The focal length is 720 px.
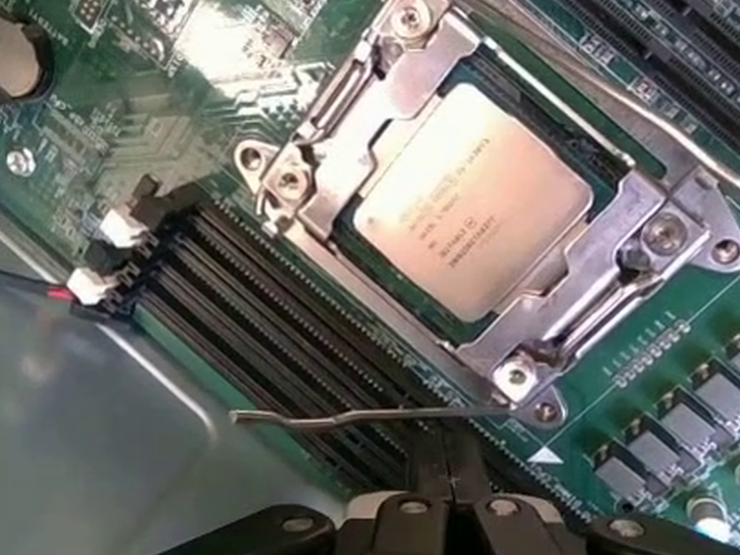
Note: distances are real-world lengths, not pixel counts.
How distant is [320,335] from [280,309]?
1.2 centimetres

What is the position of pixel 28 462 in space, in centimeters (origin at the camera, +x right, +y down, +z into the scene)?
(-7.5, 4.1, 16.0)

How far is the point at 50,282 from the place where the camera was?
0.659 feet

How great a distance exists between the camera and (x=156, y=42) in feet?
0.579

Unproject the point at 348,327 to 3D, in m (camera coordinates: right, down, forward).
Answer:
(-0.005, 0.013, 0.183)

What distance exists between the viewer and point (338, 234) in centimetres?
17.5

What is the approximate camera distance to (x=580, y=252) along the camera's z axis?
0.154 metres

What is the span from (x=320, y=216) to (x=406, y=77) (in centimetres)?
3.8

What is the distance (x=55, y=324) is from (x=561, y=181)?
0.443 feet

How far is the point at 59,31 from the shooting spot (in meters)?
0.183

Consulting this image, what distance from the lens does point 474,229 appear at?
0.159 m

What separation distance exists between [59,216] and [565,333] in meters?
0.141

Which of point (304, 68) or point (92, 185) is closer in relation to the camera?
point (304, 68)

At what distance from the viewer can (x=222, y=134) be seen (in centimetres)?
17.9

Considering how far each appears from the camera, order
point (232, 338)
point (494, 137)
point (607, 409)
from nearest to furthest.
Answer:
point (494, 137) < point (607, 409) < point (232, 338)

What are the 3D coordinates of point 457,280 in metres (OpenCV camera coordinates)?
(0.020, 0.001, 0.164)

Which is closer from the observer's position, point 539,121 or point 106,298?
point 539,121

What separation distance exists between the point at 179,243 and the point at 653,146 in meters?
0.117

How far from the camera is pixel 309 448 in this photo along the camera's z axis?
0.199 metres

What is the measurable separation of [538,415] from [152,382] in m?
0.104

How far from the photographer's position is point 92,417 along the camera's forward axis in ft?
0.589

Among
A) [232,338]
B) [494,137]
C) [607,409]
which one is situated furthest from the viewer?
[232,338]

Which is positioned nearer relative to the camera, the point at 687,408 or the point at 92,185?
the point at 687,408
